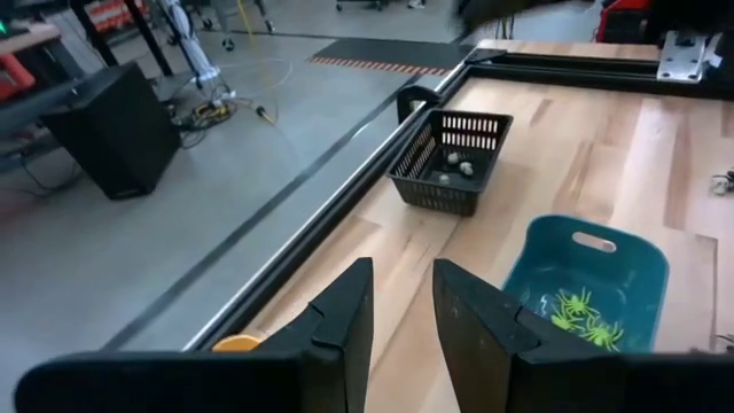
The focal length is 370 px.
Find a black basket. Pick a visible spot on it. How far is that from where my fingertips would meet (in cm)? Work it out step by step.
Where the fingertips would meet: at (404, 275), depth ≈ 11.0 cm
Black basket: at (467, 133), depth ≈ 50.2 cm
Forward = object depth − fingertip depth = 50.2 − 11.0 = 39.2 cm
Right of the fingertips ≈ 12.1 cm
Down from the fingertips ≈ -12.2 cm
Straight-line distance = √(forward² + right² + down²) = √(39.2² + 12.1² + (-12.2)²) = 42.8 cm
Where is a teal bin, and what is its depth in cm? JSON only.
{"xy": [587, 279], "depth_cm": 33.2}
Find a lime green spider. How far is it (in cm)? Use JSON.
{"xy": [602, 333], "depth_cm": 29.5}
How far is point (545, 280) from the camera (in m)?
0.340
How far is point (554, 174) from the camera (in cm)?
45.1
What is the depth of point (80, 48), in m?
2.425
